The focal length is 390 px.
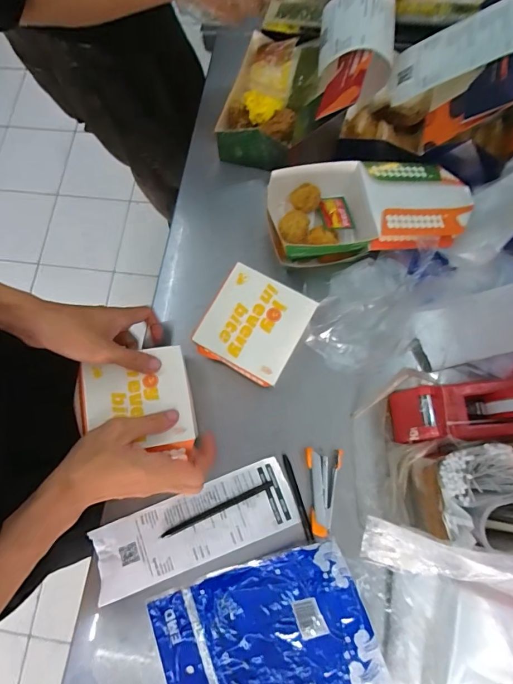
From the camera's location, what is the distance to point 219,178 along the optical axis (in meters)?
0.56

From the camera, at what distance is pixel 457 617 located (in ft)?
1.24

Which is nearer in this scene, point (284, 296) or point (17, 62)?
point (284, 296)

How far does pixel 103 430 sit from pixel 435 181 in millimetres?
478

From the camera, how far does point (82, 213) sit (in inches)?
63.21

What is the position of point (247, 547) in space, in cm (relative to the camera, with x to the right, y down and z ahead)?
(-1.0, 22.9, 43.8)

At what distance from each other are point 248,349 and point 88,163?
1.55 m

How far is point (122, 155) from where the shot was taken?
3.109 feet

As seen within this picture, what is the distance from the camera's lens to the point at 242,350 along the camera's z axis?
17.53 inches

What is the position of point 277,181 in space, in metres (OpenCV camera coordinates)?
(0.026, -0.199, 0.486)

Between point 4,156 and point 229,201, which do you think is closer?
point 229,201

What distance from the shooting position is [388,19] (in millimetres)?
429

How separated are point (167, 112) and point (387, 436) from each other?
0.84m

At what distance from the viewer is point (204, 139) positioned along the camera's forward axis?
55.7 centimetres

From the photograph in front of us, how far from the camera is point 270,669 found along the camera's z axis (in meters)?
0.41

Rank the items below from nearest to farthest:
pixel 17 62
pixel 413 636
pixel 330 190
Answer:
pixel 413 636 → pixel 330 190 → pixel 17 62

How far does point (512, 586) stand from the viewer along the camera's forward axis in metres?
0.34

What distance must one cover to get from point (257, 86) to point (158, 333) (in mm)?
367

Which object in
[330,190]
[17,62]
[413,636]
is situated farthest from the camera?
[17,62]

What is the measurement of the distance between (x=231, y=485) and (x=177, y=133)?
809 millimetres

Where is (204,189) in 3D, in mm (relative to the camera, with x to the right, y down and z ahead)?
(-74, -216, 559)

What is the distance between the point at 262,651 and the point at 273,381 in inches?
11.13

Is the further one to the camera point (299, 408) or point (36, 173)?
point (36, 173)
